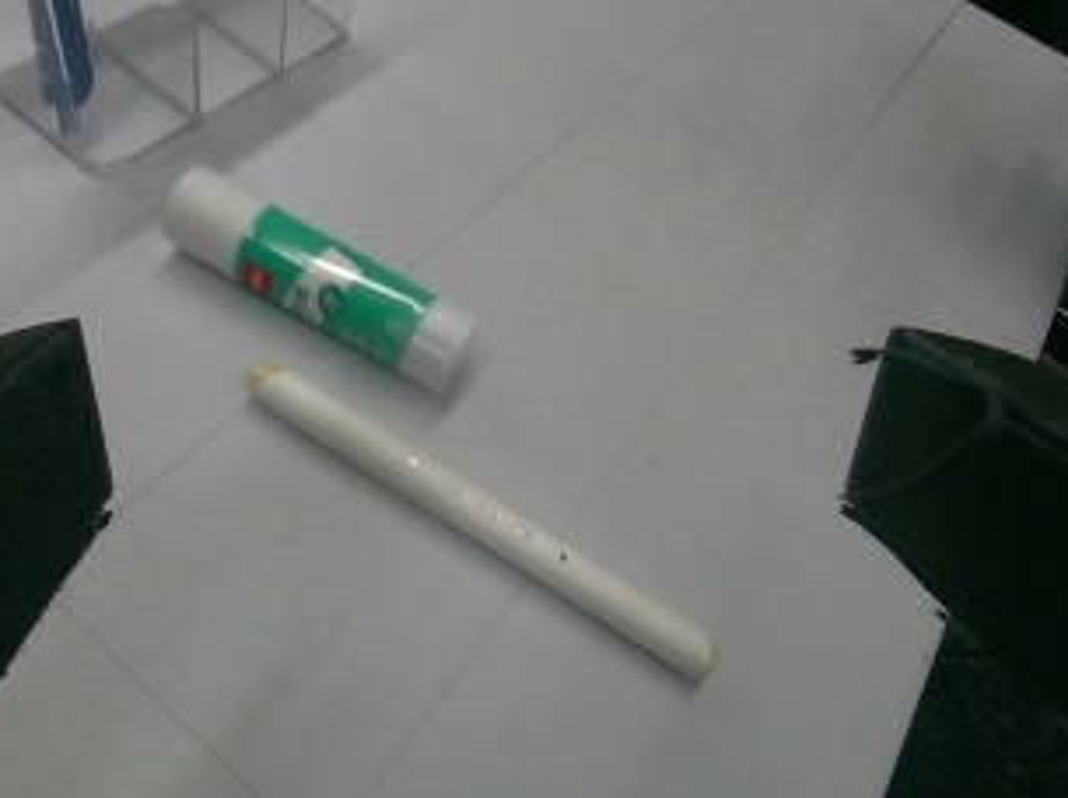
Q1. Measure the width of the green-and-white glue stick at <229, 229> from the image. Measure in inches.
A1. 1.0 inches

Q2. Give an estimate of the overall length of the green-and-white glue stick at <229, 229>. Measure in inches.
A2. 3.8 inches

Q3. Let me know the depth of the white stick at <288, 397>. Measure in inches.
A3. 8.3 inches

